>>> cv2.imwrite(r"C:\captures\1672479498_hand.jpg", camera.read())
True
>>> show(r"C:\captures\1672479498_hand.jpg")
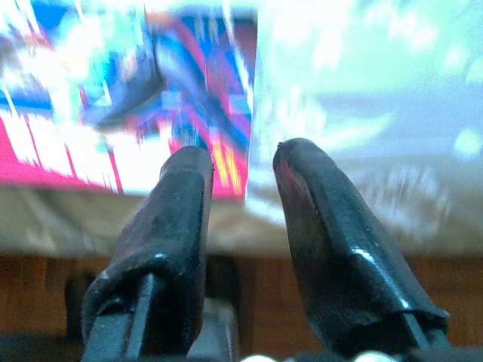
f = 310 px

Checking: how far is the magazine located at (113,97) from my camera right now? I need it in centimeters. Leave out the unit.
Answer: 23.7
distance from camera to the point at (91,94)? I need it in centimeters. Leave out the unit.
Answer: 23.7
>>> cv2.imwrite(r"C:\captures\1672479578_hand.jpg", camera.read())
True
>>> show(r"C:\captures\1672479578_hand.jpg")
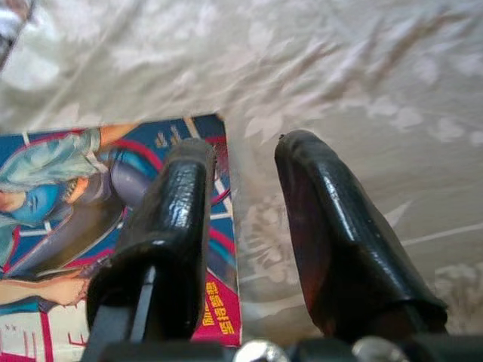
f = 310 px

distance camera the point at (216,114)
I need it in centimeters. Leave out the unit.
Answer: 21.0
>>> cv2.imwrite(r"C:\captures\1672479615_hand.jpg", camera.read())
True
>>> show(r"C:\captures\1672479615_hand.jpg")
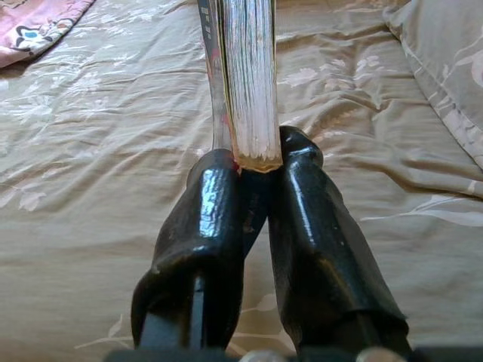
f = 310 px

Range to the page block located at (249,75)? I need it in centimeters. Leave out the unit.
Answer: 7.6
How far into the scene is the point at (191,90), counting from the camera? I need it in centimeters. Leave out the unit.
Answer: 55.2
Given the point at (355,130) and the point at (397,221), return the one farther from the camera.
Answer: point at (355,130)
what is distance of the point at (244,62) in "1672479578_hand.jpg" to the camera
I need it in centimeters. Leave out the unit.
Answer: 27.5
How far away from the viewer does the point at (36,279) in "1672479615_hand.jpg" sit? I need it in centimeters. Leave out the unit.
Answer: 32.8
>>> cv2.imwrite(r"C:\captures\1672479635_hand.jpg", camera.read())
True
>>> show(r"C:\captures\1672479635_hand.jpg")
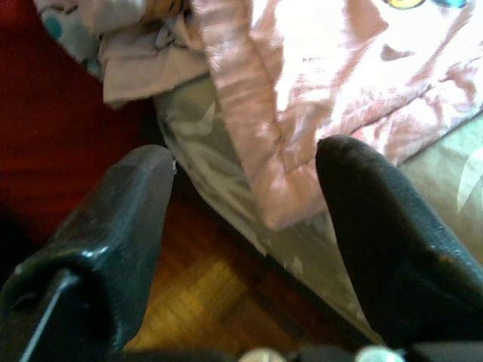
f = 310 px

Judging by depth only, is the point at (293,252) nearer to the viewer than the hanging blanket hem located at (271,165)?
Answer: No
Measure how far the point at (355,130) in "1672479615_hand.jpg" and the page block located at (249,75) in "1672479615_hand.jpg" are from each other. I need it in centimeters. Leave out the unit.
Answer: 38.6
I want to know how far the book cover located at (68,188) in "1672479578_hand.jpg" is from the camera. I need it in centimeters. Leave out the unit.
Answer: 19.7
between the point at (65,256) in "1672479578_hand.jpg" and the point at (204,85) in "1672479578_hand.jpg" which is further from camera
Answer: point at (204,85) in "1672479578_hand.jpg"
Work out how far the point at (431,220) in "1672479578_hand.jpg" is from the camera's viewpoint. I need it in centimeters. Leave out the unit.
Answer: 19.2
